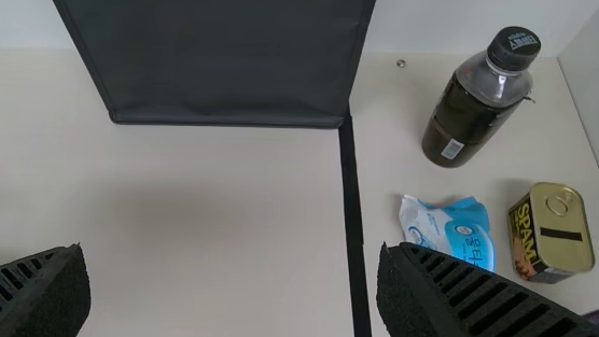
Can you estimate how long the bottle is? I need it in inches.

6.7

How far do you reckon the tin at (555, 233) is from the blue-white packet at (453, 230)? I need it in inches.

4.6

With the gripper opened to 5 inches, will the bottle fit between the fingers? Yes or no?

Yes.

